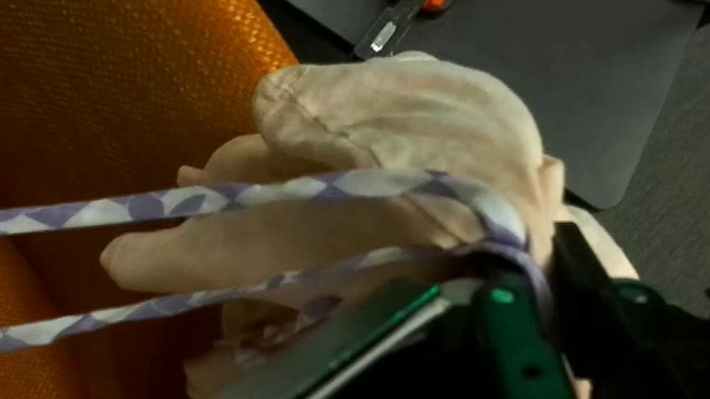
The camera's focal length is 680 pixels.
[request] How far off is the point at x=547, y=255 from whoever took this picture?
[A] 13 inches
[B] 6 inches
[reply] [B]
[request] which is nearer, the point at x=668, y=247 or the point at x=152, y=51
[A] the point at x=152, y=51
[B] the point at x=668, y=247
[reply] [A]
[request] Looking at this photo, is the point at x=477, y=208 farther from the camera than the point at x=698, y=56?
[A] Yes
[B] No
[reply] [B]
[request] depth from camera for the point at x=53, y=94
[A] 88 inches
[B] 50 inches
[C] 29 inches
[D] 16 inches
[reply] [D]
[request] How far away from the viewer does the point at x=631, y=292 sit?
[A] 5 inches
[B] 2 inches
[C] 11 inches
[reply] [A]
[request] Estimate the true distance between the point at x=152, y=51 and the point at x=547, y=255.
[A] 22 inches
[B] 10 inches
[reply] [B]
